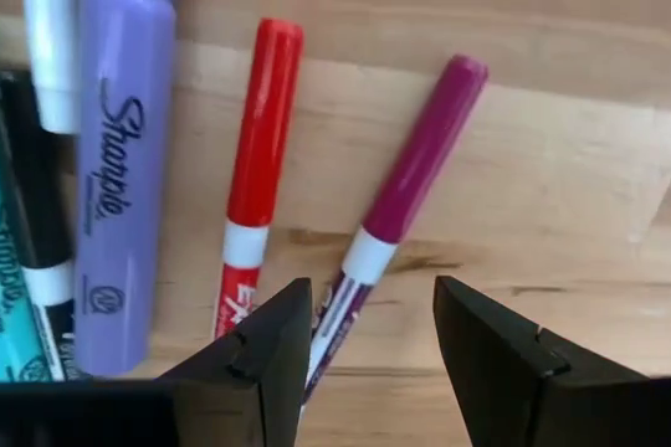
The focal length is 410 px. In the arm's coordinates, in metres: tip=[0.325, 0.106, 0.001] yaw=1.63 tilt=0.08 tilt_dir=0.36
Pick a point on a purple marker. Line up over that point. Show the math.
Purple marker: at (126, 25)
Going straight down, the gripper lands at: (377, 283)
Offset right in the image ~ -0.051 m
Offset up in the image ~ 0.064 m
Image right, in the arm's axes = (cos(yaw), sin(yaw)) = (cos(1.63), sin(1.63)) = (-0.059, 0.998)
Image up, in the arm's axes = (-sin(yaw), cos(yaw)) = (-0.998, -0.059)
Move = offset right * image right + offset up * image up = -0.051 * (-0.059, 0.998) + 0.064 * (-0.998, -0.059) = (-0.061, -0.055) m
Target = tip + move = (0.325, 0.106) + (-0.061, -0.055) = (0.264, 0.051) m
Length of the move = sqrt((-0.061)**2 + (-0.055)**2) = 0.082 m
Lined up before moving (within 0.02 m)? 0.082 >= 0.02, so no
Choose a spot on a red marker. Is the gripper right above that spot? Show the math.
Red marker: at (280, 36)
Going straight down, the gripper lands at: (377, 283)
Offset right in the image ~ -0.023 m
Offset up in the image ~ 0.062 m
Image right, in the arm's axes = (cos(yaw), sin(yaw)) = (cos(1.63), sin(1.63)) = (-0.059, 0.998)
Image up, in the arm's axes = (-sin(yaw), cos(yaw)) = (-0.998, -0.059)
Move = offset right * image right + offset up * image up = -0.023 * (-0.059, 0.998) + 0.062 * (-0.998, -0.059) = (-0.061, -0.027) m
Target = tip + move = (0.325, 0.106) + (-0.061, -0.027) = (0.264, 0.079) m
Length of the move = sqrt((-0.061)**2 + (-0.027)**2) = 0.067 m
Lined up (within 0.02 m)? 0.067 >= 0.02, so no
